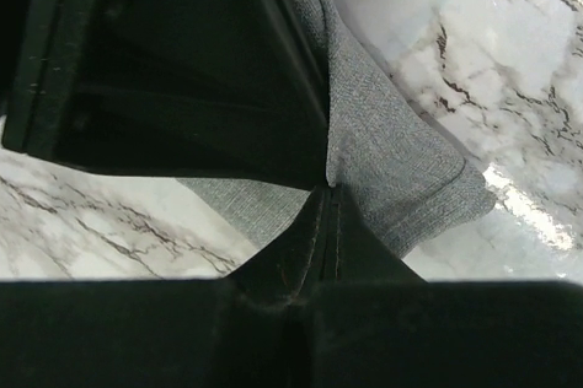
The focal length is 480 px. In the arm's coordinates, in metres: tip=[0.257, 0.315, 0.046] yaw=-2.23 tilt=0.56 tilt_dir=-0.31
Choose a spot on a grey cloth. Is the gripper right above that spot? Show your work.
Grey cloth: at (415, 187)
Spot straight below the gripper: (354, 160)
Offset right in the picture: about 0.024 m
Offset up in the picture: about 0.000 m
Picture right, in the arm's axes = (cos(yaw), sin(yaw)) = (cos(-2.23), sin(-2.23)) = (-0.612, -0.790)
Picture up, in the arm's axes = (-sin(yaw), cos(yaw)) = (0.790, -0.612)
Move = offset right * picture right + offset up * picture up = 0.024 * (-0.612, -0.790) + 0.000 * (0.790, -0.612) = (-0.015, -0.019) m
Goal = tip + move = (0.257, 0.315) + (-0.015, -0.019) = (0.242, 0.296) m
Distance to move = sqrt((-0.015)^2 + (-0.019)^2) = 0.024 m
Lined up (within 0.02 m)? 0.024 >= 0.02, so no
